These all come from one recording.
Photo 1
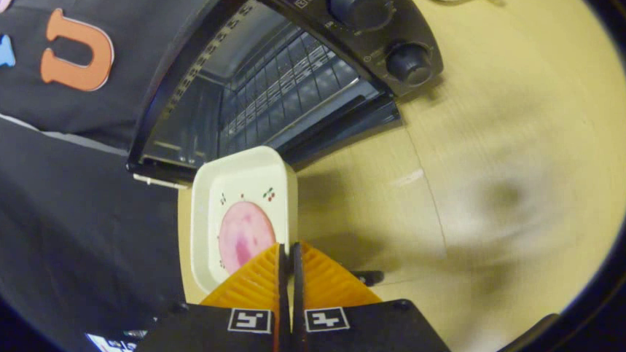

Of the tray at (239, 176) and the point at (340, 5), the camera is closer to the point at (340, 5).
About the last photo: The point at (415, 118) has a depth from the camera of 8 in.
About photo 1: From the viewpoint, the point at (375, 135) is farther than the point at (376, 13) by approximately 5 in.
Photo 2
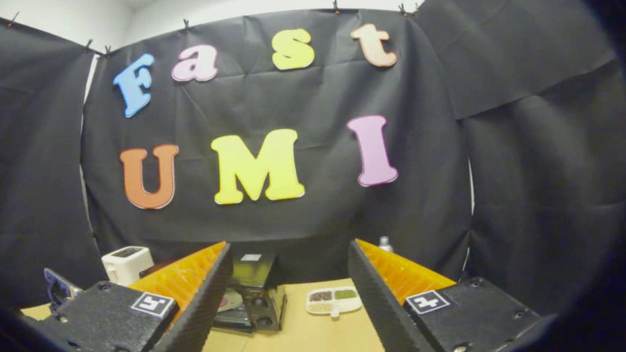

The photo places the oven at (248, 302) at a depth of 18 in.
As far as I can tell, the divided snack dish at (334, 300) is 25 in from the camera.
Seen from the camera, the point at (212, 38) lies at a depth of 35 in.
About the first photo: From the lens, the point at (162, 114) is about 7 in away.
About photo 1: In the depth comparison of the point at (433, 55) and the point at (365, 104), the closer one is the point at (433, 55).
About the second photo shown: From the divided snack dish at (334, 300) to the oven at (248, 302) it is 12 in.
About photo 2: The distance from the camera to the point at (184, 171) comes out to 34 in.
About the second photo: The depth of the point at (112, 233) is 31 in.
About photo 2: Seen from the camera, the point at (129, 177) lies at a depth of 32 in.
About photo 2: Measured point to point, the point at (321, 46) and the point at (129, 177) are 44 in apart.
